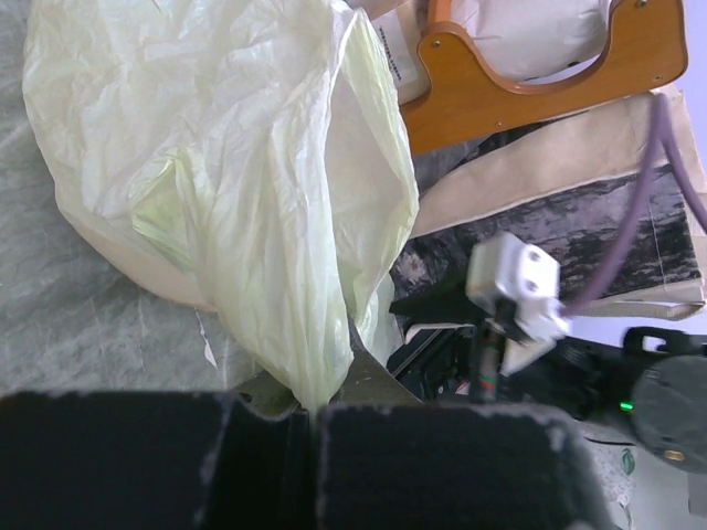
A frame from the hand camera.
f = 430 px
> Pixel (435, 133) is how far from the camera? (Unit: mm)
464 millimeters.
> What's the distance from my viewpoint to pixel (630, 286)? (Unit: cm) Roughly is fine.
39 centimeters.
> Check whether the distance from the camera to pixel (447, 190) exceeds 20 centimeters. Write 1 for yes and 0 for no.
1
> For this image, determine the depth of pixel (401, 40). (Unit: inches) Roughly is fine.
15 inches.
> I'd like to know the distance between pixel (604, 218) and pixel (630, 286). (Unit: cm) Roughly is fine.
7 centimeters.
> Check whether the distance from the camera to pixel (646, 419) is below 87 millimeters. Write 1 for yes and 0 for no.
0
